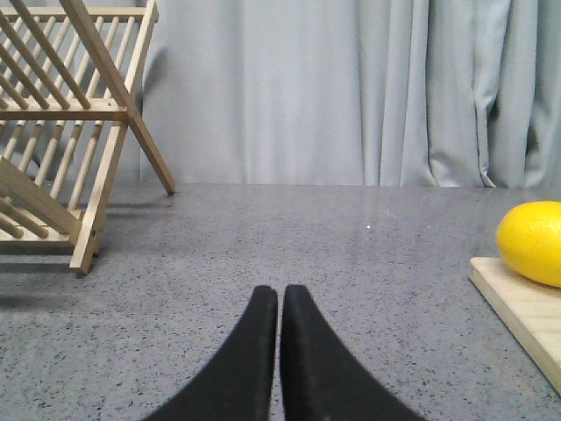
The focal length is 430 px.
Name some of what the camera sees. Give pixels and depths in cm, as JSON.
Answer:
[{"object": "wooden dish rack", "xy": [61, 132], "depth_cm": 49.0}]

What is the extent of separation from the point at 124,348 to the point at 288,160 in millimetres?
466

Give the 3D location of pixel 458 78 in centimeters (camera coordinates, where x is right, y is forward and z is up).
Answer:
(26.1, 64.2, 16.8)

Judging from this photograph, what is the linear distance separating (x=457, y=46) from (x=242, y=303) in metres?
0.500

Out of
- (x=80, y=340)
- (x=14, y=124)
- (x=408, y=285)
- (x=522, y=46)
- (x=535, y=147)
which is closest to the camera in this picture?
(x=80, y=340)

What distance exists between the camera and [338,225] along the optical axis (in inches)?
20.63

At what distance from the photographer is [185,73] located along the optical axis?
670 mm

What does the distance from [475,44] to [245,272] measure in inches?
18.91

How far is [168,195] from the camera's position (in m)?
0.653

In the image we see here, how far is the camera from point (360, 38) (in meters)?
0.668

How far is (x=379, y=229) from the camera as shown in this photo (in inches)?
20.23

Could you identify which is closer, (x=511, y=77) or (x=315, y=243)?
(x=315, y=243)

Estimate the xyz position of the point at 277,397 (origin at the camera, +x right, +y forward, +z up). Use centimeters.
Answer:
(-0.2, 22.9, -10.8)

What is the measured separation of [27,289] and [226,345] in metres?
0.364

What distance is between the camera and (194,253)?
0.446m

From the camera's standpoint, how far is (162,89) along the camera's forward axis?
675mm

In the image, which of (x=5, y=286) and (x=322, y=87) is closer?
(x=5, y=286)

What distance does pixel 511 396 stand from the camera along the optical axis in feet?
0.817
